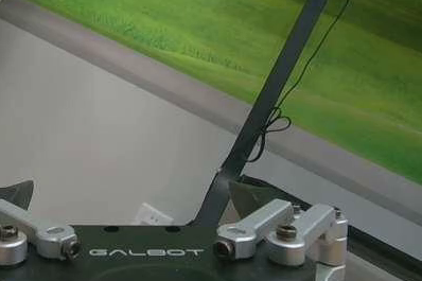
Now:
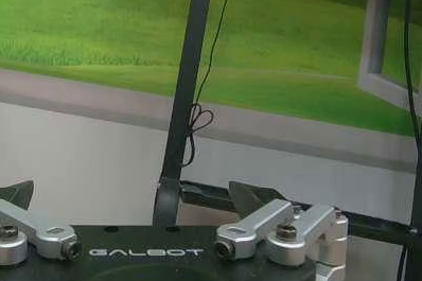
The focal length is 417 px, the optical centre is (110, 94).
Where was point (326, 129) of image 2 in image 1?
[400, 183]
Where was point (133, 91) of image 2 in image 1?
[215, 89]
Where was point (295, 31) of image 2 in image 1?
[393, 79]
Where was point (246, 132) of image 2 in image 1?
[315, 160]
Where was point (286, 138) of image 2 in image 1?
[355, 179]
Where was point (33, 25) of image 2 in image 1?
[142, 7]
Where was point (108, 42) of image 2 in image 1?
[206, 40]
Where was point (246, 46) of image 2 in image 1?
[338, 79]
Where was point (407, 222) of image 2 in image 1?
out of view
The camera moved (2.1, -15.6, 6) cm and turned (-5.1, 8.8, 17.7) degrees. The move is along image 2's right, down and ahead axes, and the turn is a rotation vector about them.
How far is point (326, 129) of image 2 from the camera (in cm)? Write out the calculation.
Match in image 1: (400, 183)
Lens distortion: too large to triangulate
Estimated depth: about 98.8 cm
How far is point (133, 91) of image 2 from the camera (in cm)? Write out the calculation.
Match in image 1: (215, 89)
Lens distortion: small
Corrected for the turn = (215, 89) rotated by (5.1, -8.8, -17.7) degrees = (138, 31)
Disparity in y = 31 - 91 = -60 px
Pixels from centre = 31 - 94 = -63 px
Depth = (focal length * move down - pixels from centre * move ahead) / disparity = (417 * (-15.6) - (-63) * 6) / (-60) = (-6505.2 - (-378)) / (-60) = -6127.2 / (-60) = 102.1 cm
